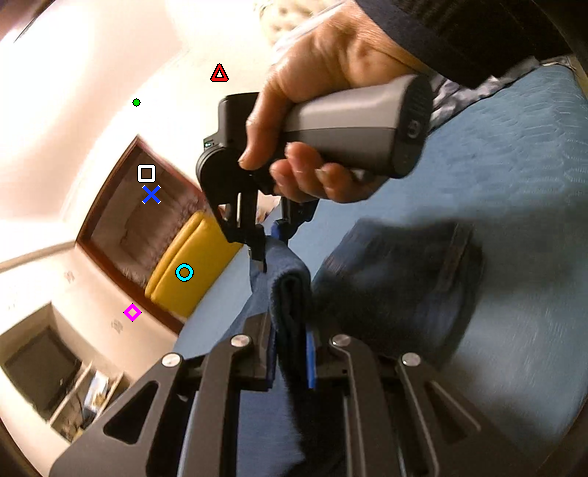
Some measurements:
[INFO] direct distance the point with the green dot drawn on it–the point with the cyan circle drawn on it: 2.22 meters
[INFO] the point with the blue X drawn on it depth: 2.85 meters
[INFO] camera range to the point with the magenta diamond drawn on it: 2.16 meters
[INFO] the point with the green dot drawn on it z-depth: 1.86 meters
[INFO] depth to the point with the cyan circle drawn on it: 1.60 meters
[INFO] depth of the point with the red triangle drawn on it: 1.82 meters
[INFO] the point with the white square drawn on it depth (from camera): 2.63 meters
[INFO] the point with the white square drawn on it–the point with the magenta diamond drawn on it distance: 1.90 meters
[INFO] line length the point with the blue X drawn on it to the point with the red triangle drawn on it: 2.01 meters
